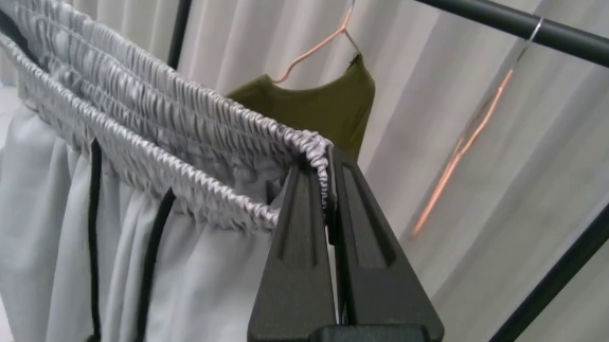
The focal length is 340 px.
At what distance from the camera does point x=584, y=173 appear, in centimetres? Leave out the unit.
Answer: 92
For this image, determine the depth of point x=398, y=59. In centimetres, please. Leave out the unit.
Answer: 106
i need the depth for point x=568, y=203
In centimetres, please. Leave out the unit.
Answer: 94
